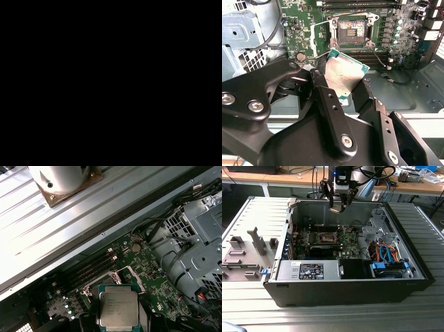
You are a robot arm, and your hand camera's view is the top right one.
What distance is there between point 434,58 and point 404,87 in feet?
0.26

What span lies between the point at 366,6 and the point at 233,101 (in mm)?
268

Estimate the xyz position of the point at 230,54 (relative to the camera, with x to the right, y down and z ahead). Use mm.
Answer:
(-175, -48, 232)

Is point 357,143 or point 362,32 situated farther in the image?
point 362,32

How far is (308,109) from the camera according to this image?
3.85 inches

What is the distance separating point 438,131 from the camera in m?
0.23

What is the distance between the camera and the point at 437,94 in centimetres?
22.9

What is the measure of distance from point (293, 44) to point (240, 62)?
0.11m

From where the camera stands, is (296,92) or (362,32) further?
(362,32)

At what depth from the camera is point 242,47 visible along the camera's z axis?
222 millimetres

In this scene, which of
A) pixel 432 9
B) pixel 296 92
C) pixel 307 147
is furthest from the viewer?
pixel 432 9

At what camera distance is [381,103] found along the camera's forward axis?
119 mm

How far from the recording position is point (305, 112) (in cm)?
10.2

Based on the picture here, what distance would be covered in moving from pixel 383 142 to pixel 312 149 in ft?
0.13

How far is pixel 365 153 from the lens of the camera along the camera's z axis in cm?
7.0

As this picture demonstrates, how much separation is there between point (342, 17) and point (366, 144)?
24.9cm

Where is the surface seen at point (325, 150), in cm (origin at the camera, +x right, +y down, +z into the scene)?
(-0.3, 3.1, 6.3)

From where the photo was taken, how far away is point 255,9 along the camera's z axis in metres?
0.27

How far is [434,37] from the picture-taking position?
0.26 meters

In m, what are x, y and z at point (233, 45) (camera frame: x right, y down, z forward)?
(-0.162, -0.060, 0.221)

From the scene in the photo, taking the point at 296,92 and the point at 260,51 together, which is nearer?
the point at 296,92

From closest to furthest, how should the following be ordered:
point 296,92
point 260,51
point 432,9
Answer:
point 296,92 < point 432,9 < point 260,51

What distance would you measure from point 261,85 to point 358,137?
0.203ft
